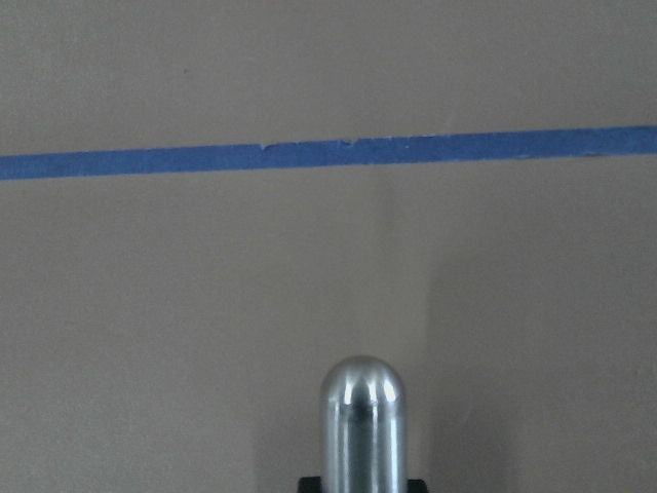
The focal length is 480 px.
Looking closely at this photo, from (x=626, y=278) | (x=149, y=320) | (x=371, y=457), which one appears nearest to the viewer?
(x=371, y=457)

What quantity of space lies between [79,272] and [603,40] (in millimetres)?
217

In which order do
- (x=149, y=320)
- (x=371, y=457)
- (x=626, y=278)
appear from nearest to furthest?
(x=371, y=457) → (x=626, y=278) → (x=149, y=320)

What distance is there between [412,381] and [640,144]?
0.387 feet

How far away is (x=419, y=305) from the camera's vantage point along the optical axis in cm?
18.0

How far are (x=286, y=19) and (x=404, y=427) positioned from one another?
157 millimetres

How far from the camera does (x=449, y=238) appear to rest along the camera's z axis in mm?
177

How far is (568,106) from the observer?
0.557 ft

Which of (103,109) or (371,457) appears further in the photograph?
(103,109)

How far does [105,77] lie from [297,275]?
0.109 metres

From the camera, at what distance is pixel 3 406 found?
0.667 feet

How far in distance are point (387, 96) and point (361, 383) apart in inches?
4.13

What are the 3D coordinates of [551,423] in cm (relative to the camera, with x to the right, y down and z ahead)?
(8.3, 6.5, 17.8)

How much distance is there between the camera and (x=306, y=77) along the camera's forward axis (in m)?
0.180

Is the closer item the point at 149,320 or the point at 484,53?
the point at 484,53

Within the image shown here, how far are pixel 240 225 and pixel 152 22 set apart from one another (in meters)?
0.086

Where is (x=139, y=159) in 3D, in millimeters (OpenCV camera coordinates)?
(-75, -36, 189)

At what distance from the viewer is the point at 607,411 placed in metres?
0.175

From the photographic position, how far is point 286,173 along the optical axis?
0.600 feet

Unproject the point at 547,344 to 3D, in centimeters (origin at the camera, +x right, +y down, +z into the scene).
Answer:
(8.1, 3.5, 17.6)

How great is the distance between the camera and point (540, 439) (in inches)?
7.03

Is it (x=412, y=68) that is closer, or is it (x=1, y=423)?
(x=412, y=68)

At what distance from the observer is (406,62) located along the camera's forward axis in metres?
0.175
